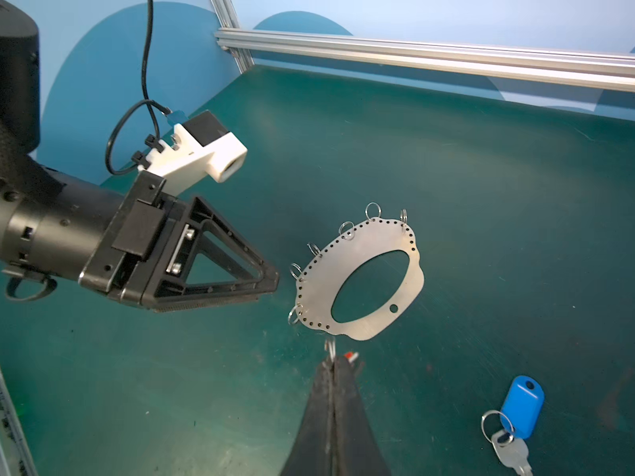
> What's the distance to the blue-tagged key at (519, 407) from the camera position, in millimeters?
223
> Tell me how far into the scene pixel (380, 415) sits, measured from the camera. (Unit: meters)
0.250
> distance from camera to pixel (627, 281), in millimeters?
254
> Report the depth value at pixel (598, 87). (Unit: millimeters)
315
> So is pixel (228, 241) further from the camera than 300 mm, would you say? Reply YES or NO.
NO
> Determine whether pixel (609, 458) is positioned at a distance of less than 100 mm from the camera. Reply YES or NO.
NO
